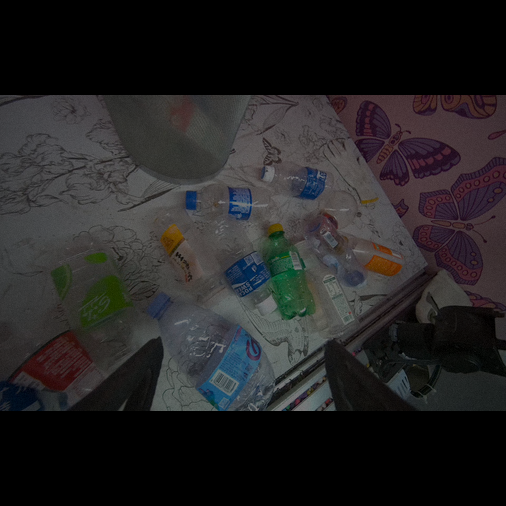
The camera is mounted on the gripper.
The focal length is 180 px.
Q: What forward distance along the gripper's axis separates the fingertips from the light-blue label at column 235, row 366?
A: 8.2 centimetres.
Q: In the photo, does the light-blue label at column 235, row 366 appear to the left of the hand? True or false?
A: True.
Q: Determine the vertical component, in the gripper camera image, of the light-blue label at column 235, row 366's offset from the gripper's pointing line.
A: Down 14.8 centimetres.
